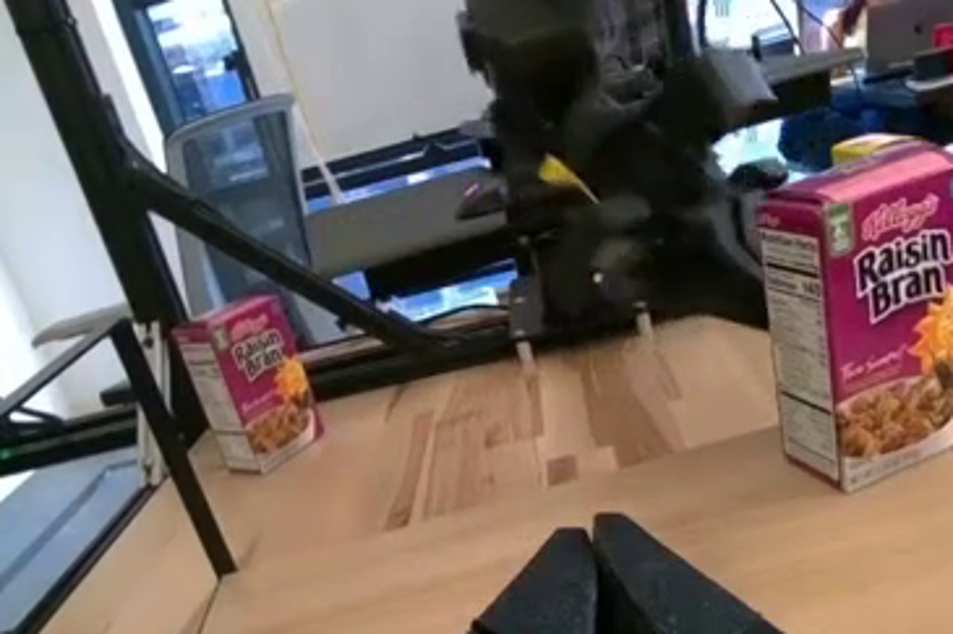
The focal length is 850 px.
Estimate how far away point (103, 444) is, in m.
0.805
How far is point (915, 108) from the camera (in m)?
2.338
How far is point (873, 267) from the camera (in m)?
0.325
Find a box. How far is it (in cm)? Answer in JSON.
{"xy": [868, 324], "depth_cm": 33.3}
